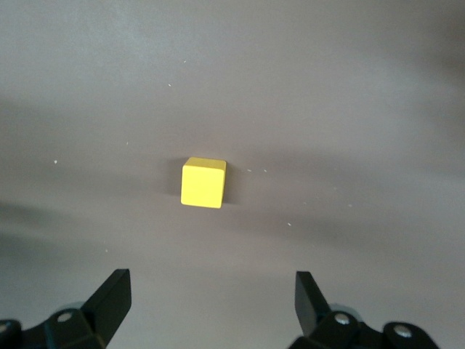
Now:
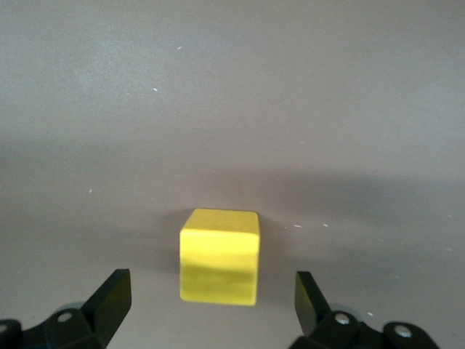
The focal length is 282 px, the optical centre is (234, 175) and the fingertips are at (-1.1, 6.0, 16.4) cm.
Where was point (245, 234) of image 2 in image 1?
[217, 169]
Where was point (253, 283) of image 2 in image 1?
[220, 195]
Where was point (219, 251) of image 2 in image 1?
[202, 177]
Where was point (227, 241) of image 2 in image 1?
[207, 172]
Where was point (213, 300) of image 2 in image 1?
[198, 204]
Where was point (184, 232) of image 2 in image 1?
[185, 166]
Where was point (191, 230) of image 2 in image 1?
[188, 166]
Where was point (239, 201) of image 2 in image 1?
[216, 153]
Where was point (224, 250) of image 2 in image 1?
[206, 177]
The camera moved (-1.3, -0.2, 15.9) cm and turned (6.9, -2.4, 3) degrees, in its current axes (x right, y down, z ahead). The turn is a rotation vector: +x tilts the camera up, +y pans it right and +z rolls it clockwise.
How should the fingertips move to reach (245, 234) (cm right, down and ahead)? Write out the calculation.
Same point in image 1: (217, 169)
Lens distortion: small
Without the rotation = (217, 169) rotated by (-6.9, 2.4, -3) degrees = (229, 204)
Shift in y = 204 − 234 = -30 px
Pixels from centre = 204 − 175 = 29 px
Depth = (focal length × move down − pixels from centre × move ahead) ÷ shift = (282 × (-0.2) − 29 × 15.9) ÷ (-30) = (-56.4 − 461.1) ÷ (-30) = -517.5 ÷ (-30) = 17.2 cm
Right of the camera = (x − centre x) × depth ÷ focal length = (245 − 234) × 17.2 ÷ 282 = 0.7 cm
Down from the camera = (y − centre y) × depth ÷ focal length = (234 − 175) × 17.2 ÷ 282 = 3.6 cm
Offset = (right, down, depth) − fingertips = (0.7, 3.6, 17.2) − (-1.1, 6.0, 16.4) = (1.8, -2.4, 0.8) cm
Between the fingers? no
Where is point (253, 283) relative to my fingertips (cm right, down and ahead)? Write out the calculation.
Same point in image 1: (220, 195)
Lens distortion: small
Without the rotation = (220, 195) rotated by (-6.9, 2.4, -3) degrees = (234, 230)
Shift in y = 230 − 283 = -53 px
Pixels from centre = 230 − 175 = 55 px
Depth = (focal length × move down − pixels from centre × move ahead) ÷ shift = (282 × (-0.2) − 55 × 15.9) ÷ (-53) = (-56.4 − 874.5) ÷ (-53) = -930.9 ÷ (-53) = 17.6 cm
Right of the camera = (x − centre x) × depth ÷ focal length = (253 − 234) × 17.6 ÷ 282 = 1.2 cm
Down from the camera = (y − centre y) × depth ÷ focal length = (283 − 175) × 17.6 ÷ 282 = 6.7 cm
Offset = (right, down, depth) − fingertips = (1.2, 6.7, 17.6) − (-1.1, 6.0, 16.4) = (2.3, 0.7, 1.2) cm
Between the fingers? maybe
